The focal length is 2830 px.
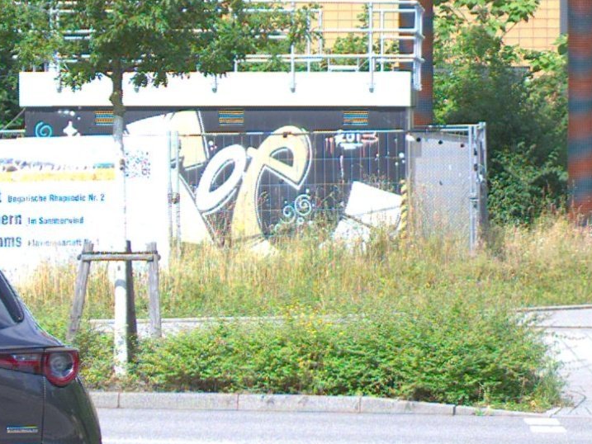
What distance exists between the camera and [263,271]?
3165cm

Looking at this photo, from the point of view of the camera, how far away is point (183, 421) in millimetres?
21449

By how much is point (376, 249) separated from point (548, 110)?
1182cm

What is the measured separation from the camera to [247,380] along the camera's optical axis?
930 inches

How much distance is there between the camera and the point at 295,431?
67.7 ft

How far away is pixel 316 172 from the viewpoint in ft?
112

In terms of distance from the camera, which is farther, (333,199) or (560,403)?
(333,199)

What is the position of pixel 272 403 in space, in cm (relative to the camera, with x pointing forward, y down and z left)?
(2263, 145, 19)

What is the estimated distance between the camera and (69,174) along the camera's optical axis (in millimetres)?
33361

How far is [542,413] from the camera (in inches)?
870

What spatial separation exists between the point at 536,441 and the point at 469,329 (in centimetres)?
325

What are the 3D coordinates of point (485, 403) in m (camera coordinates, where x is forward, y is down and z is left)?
(22.55, 1.43, -1.51)

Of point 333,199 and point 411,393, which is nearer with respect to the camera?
point 411,393

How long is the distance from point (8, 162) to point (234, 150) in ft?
8.99

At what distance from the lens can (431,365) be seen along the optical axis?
22625 mm

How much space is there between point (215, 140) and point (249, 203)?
88 centimetres

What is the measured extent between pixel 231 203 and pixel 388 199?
74.4 inches

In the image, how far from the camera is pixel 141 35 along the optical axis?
22986mm

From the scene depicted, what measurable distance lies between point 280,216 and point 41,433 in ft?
84.1

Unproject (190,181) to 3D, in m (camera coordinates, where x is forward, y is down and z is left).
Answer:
(32.96, -0.48, 1.23)
